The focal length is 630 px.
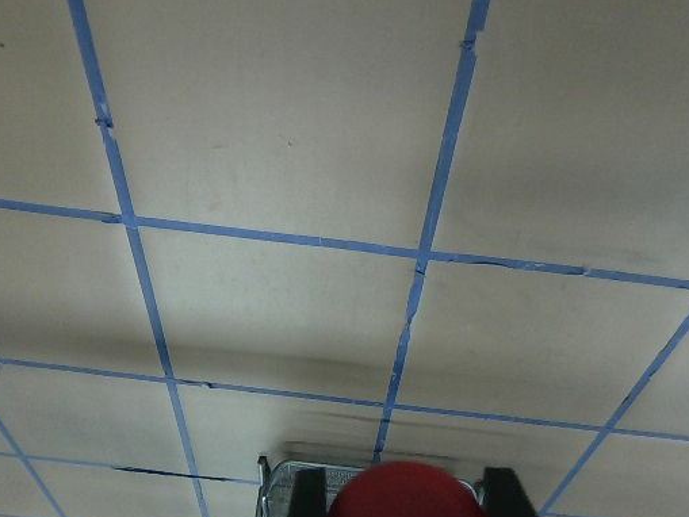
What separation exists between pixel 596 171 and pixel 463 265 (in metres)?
0.124

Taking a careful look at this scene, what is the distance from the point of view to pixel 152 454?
2.598 feet

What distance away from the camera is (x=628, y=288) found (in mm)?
497

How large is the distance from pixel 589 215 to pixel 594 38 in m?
0.135

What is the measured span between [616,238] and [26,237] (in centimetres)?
46.5

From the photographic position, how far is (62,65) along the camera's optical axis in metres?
0.401

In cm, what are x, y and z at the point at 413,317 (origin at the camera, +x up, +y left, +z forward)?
(-5.2, -6.0, 54.7)

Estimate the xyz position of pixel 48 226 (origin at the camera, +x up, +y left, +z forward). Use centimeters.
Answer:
(2.5, 23.7, 50.8)

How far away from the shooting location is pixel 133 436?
76.2cm

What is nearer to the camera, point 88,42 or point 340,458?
point 88,42

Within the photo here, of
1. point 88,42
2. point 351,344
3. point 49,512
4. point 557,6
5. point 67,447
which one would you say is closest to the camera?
point 557,6

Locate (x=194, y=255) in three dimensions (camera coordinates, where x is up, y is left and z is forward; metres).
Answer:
(0.003, 0.123, 0.517)

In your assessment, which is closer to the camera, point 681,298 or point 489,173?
point 489,173

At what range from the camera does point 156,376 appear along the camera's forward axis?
658 millimetres

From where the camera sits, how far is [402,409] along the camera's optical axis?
2.163 feet

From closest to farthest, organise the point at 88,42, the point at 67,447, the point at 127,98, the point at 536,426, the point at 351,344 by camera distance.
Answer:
the point at 88,42
the point at 127,98
the point at 351,344
the point at 536,426
the point at 67,447

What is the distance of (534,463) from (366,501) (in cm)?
64.6

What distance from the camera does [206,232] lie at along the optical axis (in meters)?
0.495

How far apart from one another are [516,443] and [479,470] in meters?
0.078

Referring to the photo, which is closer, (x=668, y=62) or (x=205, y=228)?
(x=668, y=62)

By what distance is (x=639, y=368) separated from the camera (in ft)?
1.874

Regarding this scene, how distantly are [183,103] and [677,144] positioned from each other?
12.51 inches

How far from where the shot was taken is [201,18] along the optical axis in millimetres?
370
